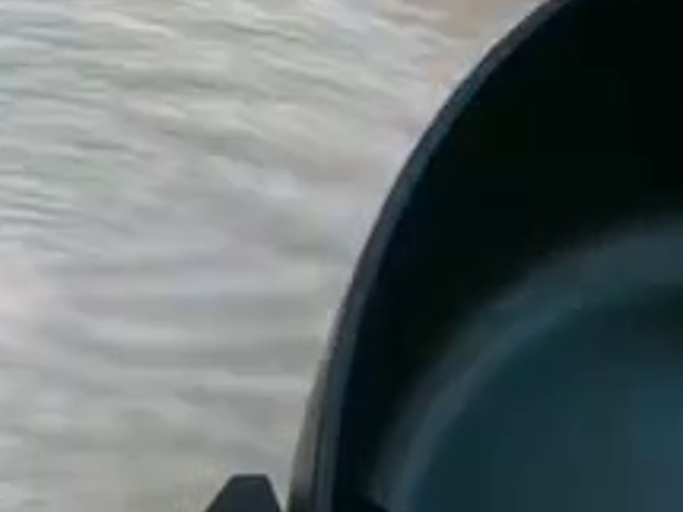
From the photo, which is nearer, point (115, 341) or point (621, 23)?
point (621, 23)

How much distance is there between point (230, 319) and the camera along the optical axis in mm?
228

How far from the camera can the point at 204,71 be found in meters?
0.26

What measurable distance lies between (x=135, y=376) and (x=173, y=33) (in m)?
0.09

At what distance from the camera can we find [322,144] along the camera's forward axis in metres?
0.25

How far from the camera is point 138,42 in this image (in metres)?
0.26

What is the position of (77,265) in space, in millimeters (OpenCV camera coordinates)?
(-61, 2, 231)

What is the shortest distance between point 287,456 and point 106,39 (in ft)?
0.38

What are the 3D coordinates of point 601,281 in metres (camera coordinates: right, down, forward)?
(0.037, 0.004, 0.157)

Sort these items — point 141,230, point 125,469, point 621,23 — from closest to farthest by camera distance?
point 621,23, point 125,469, point 141,230

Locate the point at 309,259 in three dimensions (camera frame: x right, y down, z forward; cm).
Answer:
(-0.8, 0.1, 23.5)

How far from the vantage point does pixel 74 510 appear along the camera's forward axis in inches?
8.16

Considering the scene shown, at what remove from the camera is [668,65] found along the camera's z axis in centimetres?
14.2

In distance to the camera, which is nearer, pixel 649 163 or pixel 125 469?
pixel 649 163

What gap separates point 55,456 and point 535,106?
13.0cm

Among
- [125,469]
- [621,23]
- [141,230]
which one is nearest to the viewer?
[621,23]

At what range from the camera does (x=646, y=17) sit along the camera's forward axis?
136 millimetres

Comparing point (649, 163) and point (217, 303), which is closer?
point (649, 163)

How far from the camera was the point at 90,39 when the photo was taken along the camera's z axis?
0.26 meters

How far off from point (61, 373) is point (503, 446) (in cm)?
11.2

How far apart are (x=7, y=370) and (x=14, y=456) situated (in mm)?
20

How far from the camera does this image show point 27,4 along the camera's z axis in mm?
260
